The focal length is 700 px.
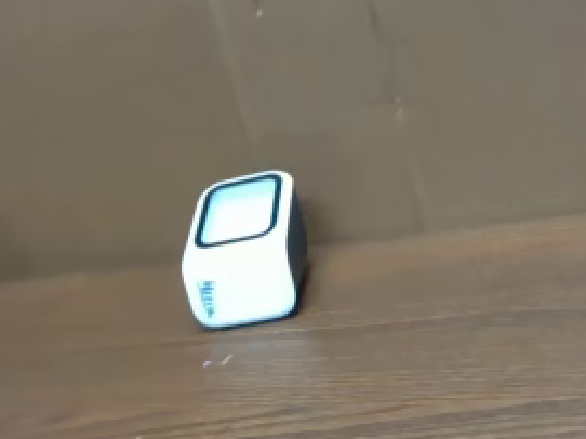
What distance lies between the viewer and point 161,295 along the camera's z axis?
2.242 feet

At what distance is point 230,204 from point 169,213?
0.153 meters

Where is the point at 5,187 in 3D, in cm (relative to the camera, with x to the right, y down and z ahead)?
(-32.2, -3.5, 80.7)

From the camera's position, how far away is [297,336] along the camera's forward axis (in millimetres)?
531

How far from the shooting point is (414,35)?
57.9cm

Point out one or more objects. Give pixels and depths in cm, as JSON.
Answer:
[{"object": "scanner", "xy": [243, 247], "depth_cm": 55.6}]

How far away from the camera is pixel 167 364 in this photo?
1.802ft

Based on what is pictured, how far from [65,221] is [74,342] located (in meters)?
0.202

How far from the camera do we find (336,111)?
2.069 feet

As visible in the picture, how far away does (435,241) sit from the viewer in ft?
2.040

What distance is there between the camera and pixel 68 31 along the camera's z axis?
0.693 metres

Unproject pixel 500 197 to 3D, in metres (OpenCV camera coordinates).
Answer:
(0.182, -0.018, 0.608)

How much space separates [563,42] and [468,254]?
18.1cm

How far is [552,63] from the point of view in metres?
0.549

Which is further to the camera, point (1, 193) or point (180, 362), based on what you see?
point (1, 193)

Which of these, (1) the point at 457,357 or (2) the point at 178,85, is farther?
(2) the point at 178,85

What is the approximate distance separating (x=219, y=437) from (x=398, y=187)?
0.299 metres

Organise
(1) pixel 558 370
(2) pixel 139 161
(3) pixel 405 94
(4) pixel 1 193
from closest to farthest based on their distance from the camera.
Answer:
(1) pixel 558 370 → (3) pixel 405 94 → (2) pixel 139 161 → (4) pixel 1 193
